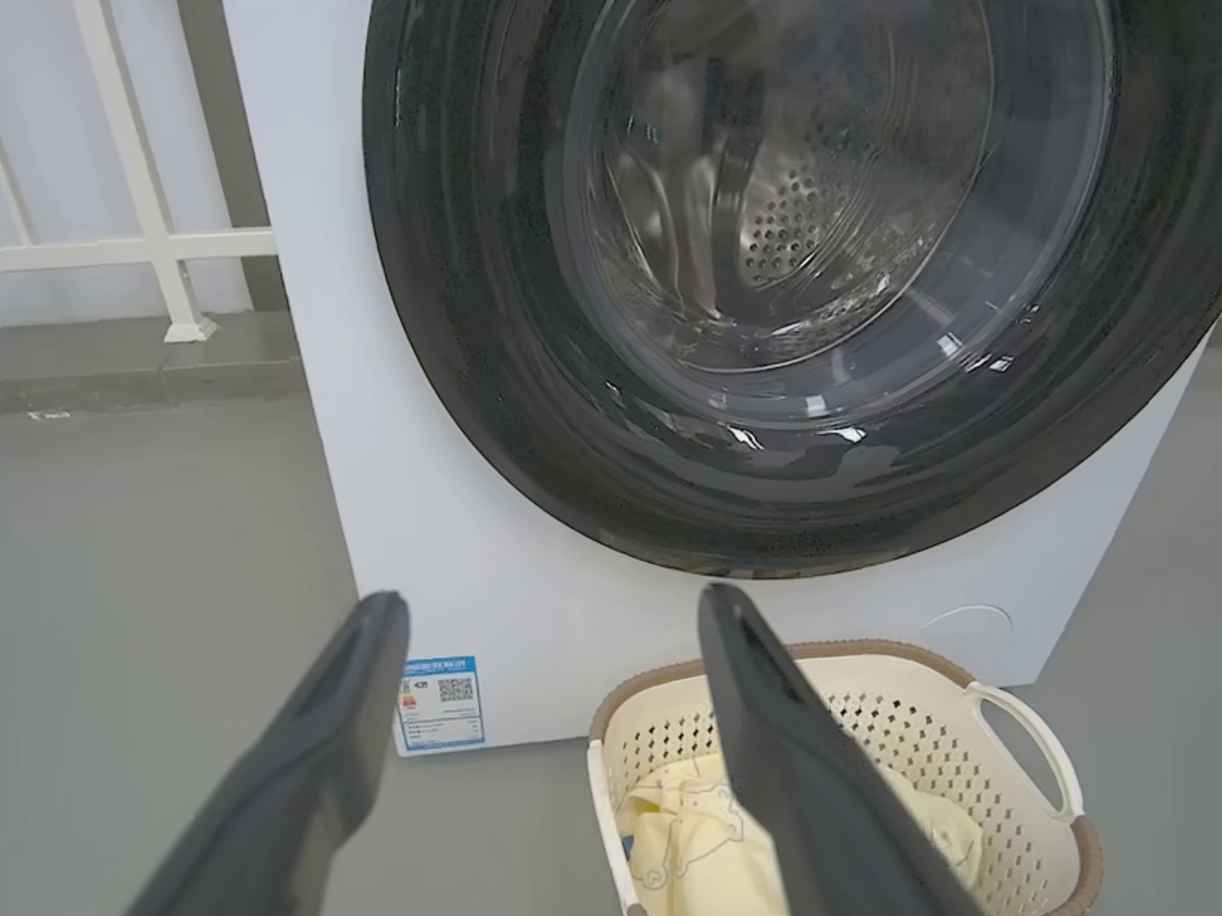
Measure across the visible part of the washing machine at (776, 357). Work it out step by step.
Actual size ≈ 50.6 cm
Edge pixels: (303, 357), (1197, 357)
Apparent size = 1197 − 303 = 894 px
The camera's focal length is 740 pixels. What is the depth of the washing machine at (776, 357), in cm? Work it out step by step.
Depth = focal length × actual size ÷ apparent size = 740 × 50.6 ÷ 894 = 41.9 cm
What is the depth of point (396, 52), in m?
0.300
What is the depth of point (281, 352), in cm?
111.4
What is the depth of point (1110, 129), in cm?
36.7
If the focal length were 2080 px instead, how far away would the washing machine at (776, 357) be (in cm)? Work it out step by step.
Depth = focal length × actual size ÷ apparent size = 2080 × 50.6 ÷ 894 = 117.7 cm
